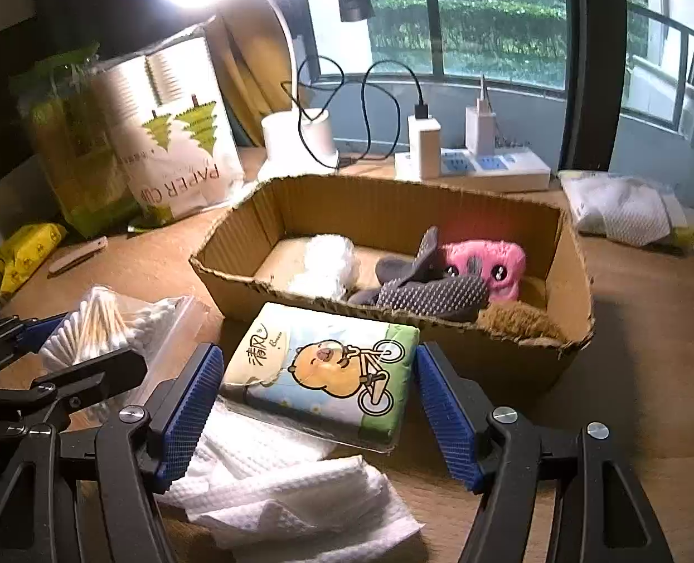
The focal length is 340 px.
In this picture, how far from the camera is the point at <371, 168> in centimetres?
approximately 43.0 centimetres
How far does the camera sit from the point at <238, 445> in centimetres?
approximately 18.1 centimetres
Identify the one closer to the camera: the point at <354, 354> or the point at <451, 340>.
the point at <354, 354>
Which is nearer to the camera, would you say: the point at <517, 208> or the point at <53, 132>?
the point at <517, 208>
